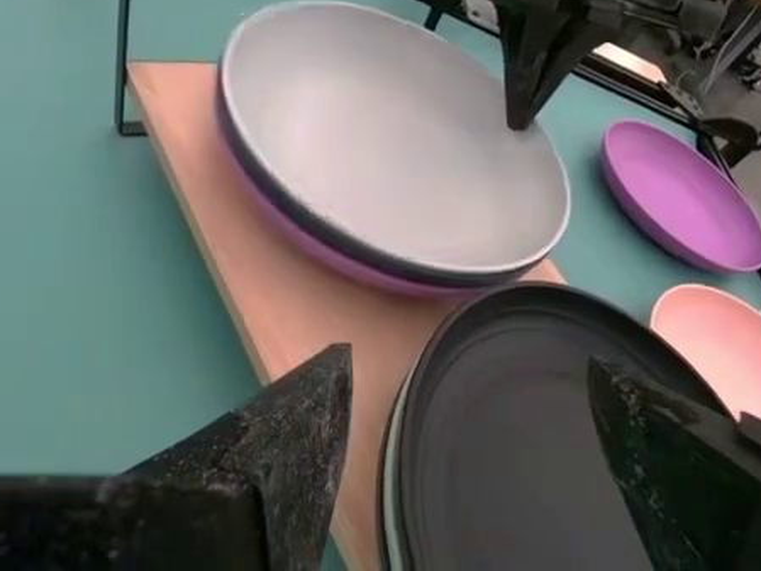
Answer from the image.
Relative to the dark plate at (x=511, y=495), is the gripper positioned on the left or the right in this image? left
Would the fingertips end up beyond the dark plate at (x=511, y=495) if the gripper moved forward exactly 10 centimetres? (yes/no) yes
